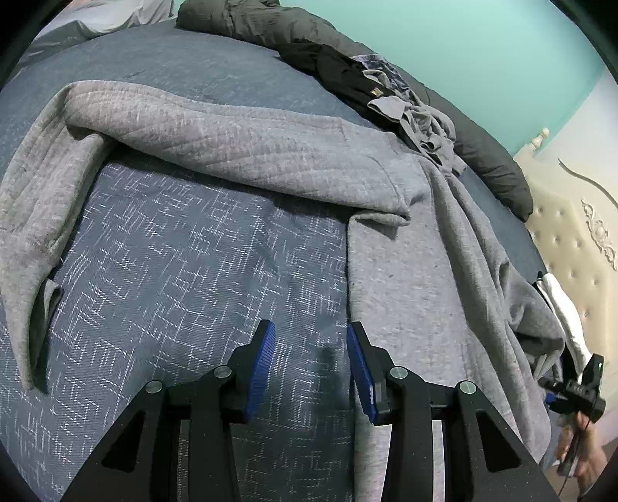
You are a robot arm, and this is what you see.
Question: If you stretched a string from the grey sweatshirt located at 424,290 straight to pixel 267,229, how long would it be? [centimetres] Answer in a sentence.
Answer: The direct distance between the grey sweatshirt located at 424,290 and pixel 267,229 works out to 16 cm.

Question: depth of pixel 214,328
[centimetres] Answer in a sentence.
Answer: The distance from the camera to pixel 214,328 comes out to 12 cm.

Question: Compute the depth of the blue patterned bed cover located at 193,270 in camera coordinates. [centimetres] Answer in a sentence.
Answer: Looking through the camera, the blue patterned bed cover located at 193,270 is about 13 cm away.

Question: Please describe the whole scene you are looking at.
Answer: You are looking down at a bed with a dark blue-grey patterned cover, and a grey long-sleeved garment is spread out on it. Behind it are a small heap of dark and grey clothes and a dark bulky roll of bedding, with a pale green wall beyond. On the right are a cream tufted headboard and a hand by another black gripper device.

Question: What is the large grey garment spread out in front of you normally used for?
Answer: Wearing on the upper body

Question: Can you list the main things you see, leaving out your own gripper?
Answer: Bed, patterned bedspread, grey garment, pile of clothes, dark rolled bedding, cream headboard, another gripper, a hand

